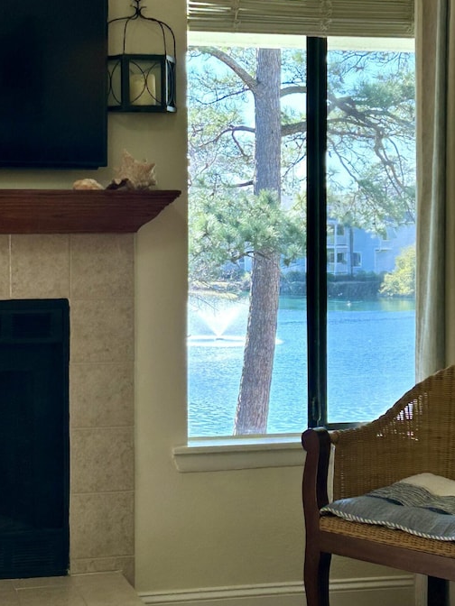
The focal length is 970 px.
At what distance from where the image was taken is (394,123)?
343 cm

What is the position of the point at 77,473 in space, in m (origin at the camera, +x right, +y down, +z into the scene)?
(-0.49, 0.56, 3.18)

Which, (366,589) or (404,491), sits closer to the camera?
(404,491)

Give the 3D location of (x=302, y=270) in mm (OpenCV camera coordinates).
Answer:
(266, -116, 3408)

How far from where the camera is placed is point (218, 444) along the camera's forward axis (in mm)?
3292

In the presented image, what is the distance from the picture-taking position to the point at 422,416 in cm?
301

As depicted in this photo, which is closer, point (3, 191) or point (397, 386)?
point (3, 191)

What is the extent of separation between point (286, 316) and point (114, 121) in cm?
90

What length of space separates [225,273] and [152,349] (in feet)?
1.23

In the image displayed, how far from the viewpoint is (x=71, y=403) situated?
125 inches

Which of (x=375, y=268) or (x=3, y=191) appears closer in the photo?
(x=3, y=191)

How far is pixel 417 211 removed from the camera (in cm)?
327

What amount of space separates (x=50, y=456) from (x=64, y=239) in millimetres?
718

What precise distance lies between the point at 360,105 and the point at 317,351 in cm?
89

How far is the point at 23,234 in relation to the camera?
10.2ft

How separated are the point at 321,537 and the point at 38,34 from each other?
176 cm

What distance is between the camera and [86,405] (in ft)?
10.4

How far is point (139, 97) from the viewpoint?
313 cm

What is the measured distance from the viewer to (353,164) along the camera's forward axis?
11.2 ft

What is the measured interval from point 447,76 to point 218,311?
1.11m

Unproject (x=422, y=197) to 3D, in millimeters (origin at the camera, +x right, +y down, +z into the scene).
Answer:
(662, -361, 3274)
